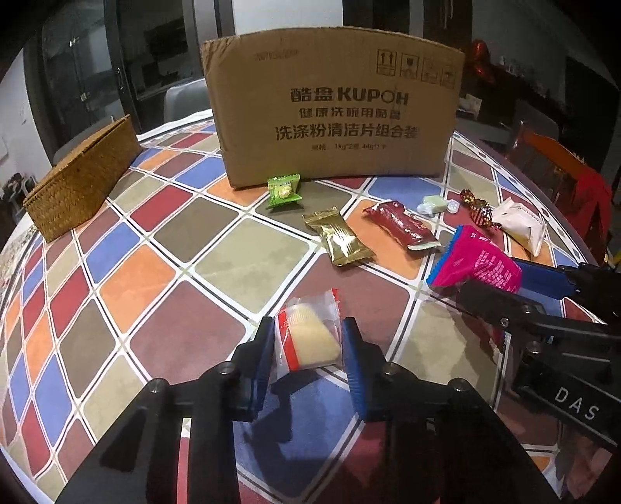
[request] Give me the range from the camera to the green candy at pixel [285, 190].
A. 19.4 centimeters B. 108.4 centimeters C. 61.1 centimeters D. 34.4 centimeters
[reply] A.
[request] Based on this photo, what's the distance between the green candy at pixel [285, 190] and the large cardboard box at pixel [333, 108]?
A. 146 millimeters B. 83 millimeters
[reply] B.
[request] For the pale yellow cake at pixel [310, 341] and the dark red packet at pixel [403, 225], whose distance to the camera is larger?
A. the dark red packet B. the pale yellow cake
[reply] A.
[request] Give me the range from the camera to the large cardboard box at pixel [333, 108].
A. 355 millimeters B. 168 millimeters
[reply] B.
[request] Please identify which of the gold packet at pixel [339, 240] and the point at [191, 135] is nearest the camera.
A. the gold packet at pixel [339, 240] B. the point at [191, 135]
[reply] A.
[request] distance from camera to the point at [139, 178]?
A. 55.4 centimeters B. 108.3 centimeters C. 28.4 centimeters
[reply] C.
